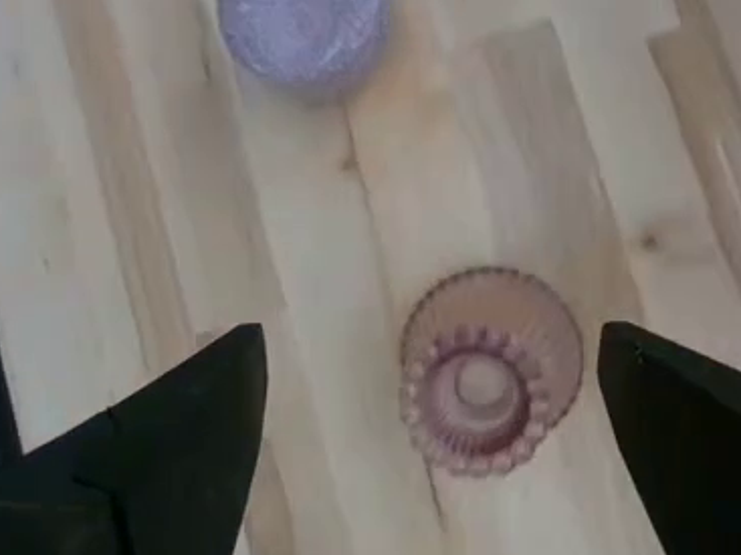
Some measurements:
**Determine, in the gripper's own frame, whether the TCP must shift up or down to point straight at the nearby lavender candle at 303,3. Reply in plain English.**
Shift up.

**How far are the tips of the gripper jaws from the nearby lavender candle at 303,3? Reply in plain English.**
16.2cm, roughly.

